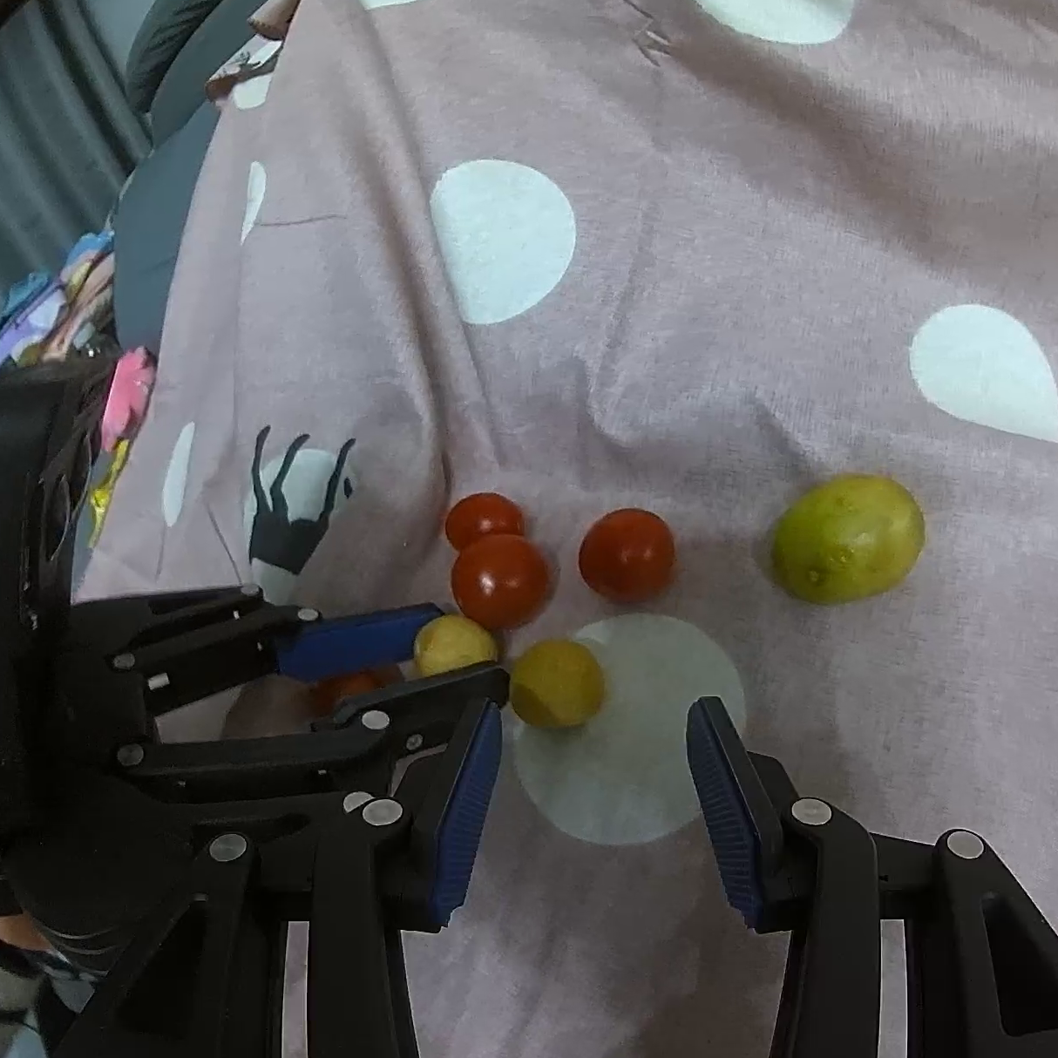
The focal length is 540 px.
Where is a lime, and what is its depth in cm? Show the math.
Location: (559, 681)
Opposite edges: (511, 684), (604, 684)
Apparent size = 604 - 511 = 93 px
Actual size ≈ 2.7 cm
Depth = focal length * actual size / apparent size = 540 * 2.7 / 93 = 15.7 cm
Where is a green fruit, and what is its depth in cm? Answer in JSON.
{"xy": [849, 539], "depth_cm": 13.1}
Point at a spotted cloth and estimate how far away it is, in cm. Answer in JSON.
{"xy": [694, 247], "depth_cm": 17.4}
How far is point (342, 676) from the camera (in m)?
0.16
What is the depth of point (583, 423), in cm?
18.7
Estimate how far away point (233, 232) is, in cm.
24.4
